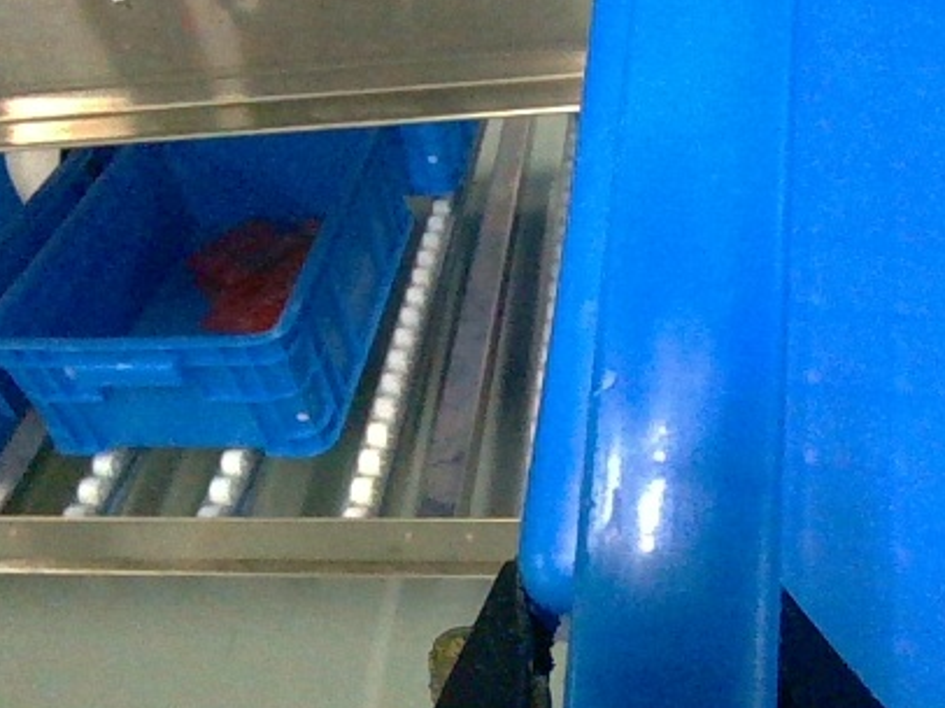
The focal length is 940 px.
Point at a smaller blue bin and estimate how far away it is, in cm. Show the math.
Location: (215, 387)
Opposite edges: (8, 293), (387, 293)
Span in the image = 387 - 8 = 379 px
Physical span ≈ 37.6 cm
Depth = focal length · physical span / span in the image = 940 · 37.6 / 379 = 93.3 cm
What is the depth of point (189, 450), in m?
0.97
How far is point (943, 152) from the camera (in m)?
0.24
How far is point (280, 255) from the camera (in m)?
1.13
